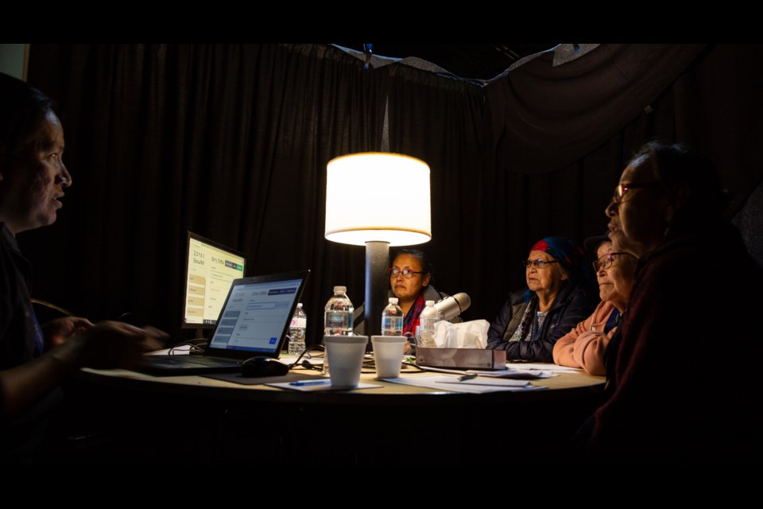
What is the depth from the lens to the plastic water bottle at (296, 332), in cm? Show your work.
Edges: (299, 302), (296, 355)
Physical span across the line of sight ≈ 30.7 cm
Apparent span = sqrt((299 - 296)^2 + (355 - 302)^2) = 53 px
Focal length ≈ 470 px
Depth = focal length * physical span / apparent span = 470 * 30.7 / 53 = 272.2 cm
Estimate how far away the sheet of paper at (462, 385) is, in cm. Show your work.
Edges: (389, 378), (541, 389)
Physical span across the line of sight ≈ 35.7 cm
Apparent span = sqrt((541 - 389)^2 + (389 - 378)^2) = 152 px
Depth = focal length * physical span / apparent span = 470 * 35.7 / 152 = 110.4 cm
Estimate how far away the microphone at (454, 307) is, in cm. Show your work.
Edges: (436, 314), (470, 298)
Physical span across the line of sight ≈ 16.4 cm
Apparent span = sqrt((470 - 436)^2 + (314 - 298)^2) = 38 px
Depth = focal length * physical span / apparent span = 470 * 16.4 / 38 = 202.8 cm
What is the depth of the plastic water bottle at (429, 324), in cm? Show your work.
Edges: (430, 300), (425, 347)
Physical span across the line of sight ≈ 19.7 cm
Apparent span = sqrt((430 - 425)^2 + (347 - 300)^2) = 47 px
Depth = focal length * physical span / apparent span = 470 * 19.7 / 47 = 197.0 cm
